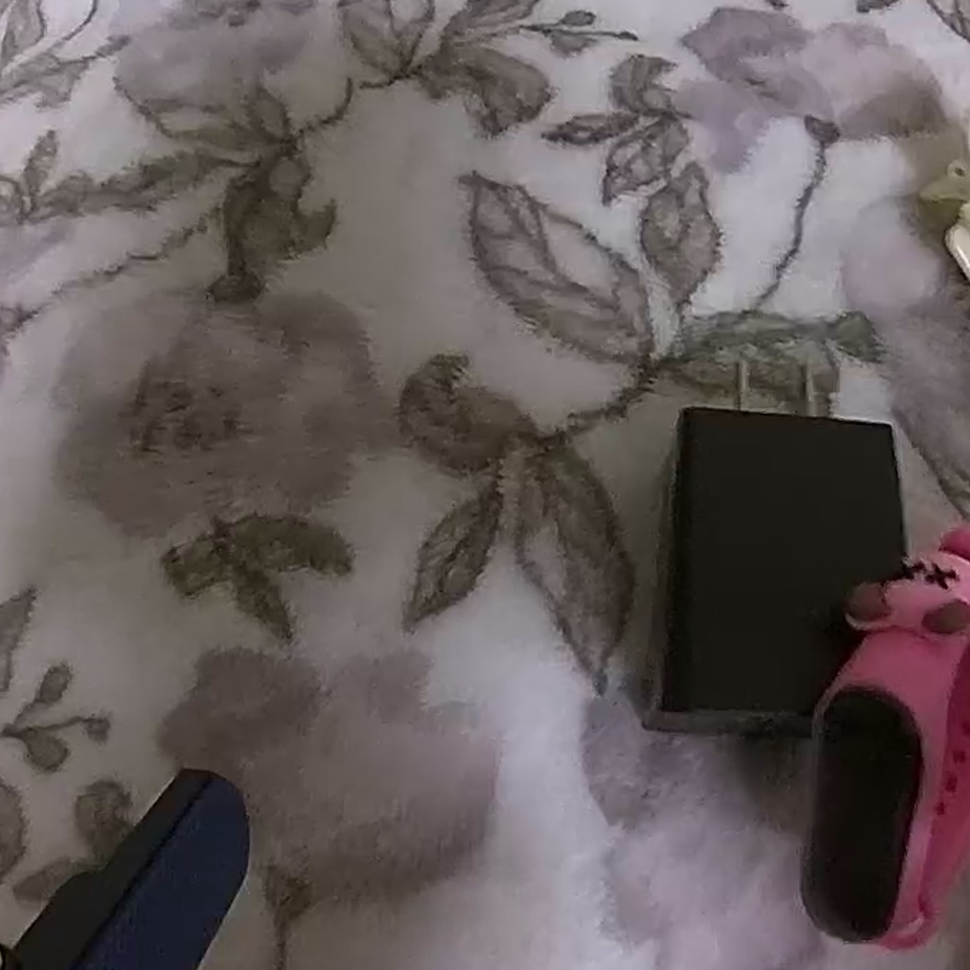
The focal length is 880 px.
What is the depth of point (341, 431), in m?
0.163
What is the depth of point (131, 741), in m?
0.145
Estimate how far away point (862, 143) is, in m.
0.188
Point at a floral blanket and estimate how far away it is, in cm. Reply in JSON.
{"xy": [143, 297], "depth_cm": 16.8}
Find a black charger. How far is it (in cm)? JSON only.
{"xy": [785, 509], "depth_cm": 13.6}
